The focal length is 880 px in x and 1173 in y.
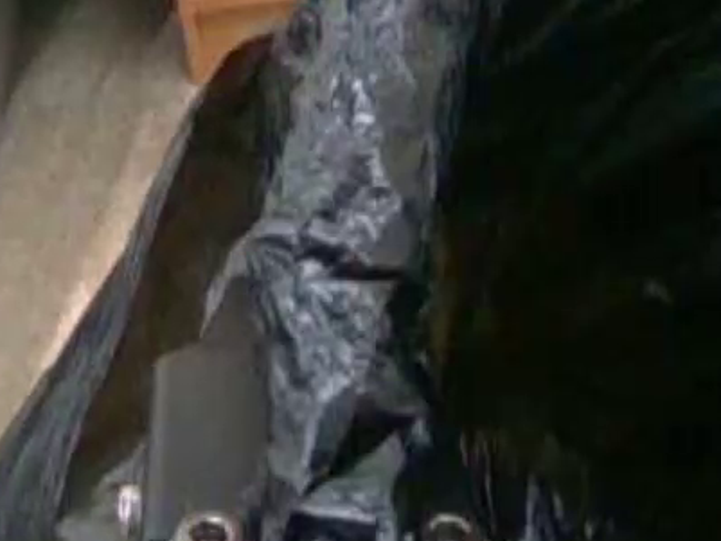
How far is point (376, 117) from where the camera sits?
0.116 meters

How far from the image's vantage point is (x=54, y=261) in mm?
697

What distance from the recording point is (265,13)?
31.82 inches

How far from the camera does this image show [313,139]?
115mm
